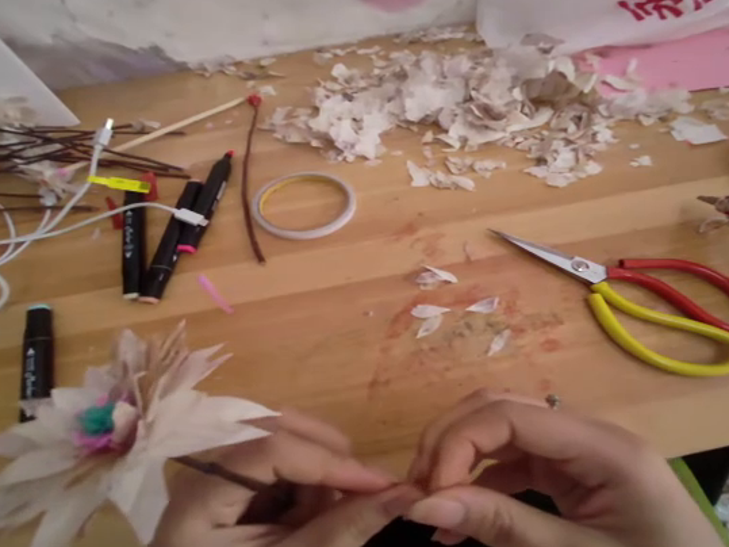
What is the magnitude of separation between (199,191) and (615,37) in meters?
0.454

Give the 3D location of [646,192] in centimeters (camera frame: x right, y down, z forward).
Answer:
(24.1, -9.2, 35.8)

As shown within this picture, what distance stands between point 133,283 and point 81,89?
35.1 cm

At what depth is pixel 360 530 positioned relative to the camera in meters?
0.150

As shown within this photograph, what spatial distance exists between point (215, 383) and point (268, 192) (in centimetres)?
21.4

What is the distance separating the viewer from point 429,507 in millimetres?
141

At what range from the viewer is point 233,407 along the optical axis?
0.375ft

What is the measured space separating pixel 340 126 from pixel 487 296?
0.803ft

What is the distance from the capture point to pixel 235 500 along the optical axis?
5.94 inches

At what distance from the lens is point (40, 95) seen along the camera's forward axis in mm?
395

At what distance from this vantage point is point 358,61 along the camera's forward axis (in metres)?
0.466

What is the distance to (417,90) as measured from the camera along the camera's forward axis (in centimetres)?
40.0

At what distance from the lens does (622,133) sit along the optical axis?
38.7 centimetres

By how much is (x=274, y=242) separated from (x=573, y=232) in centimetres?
24.7

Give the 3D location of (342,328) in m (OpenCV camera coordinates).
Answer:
(-0.016, 0.053, 0.318)

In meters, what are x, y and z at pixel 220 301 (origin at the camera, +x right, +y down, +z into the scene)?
(-0.112, 0.028, 0.337)

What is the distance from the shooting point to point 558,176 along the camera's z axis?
369 millimetres
